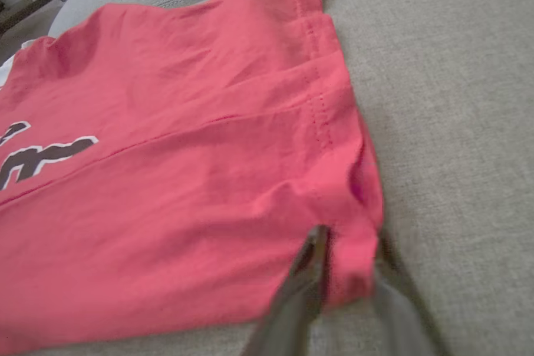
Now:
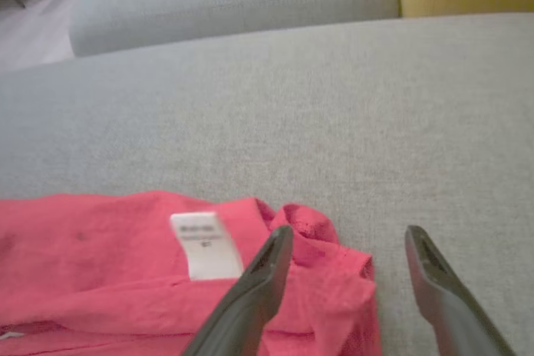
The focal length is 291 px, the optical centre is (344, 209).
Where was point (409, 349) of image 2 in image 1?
[527, 178]
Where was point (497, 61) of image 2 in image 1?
out of view
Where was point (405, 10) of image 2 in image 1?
out of view
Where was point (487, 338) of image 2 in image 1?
on the gripper
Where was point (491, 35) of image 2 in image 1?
out of view
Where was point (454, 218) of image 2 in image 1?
[525, 48]
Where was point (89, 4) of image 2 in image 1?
[64, 19]
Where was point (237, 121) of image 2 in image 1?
hidden
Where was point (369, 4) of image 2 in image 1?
out of view
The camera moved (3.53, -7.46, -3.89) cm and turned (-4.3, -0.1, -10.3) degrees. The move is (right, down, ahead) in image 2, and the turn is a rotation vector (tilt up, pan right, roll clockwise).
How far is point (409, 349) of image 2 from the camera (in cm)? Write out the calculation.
Same point in image 1: (527, 178)
Lens distortion: small
With the camera's turn undone = (527, 178) rotated by (4.3, 0.1, 10.3) degrees = (533, 189)
Parallax in y = 189 - 349 = -160 px
Pixels from centre = 189 - 209 = -20 px
Depth = (focal length × move down - pixels from centre × move ahead) / parallax = (291 × (-7.46) - (-20) × (-3.89)) / (-160) = (-2170.86 - 77.8) / (-160) = -2248.66 / (-160) = 14.1 cm
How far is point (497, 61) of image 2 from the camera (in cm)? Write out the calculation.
Same point in image 1: out of view, so can't triangulate
Estimated depth ≈ 23.4 cm
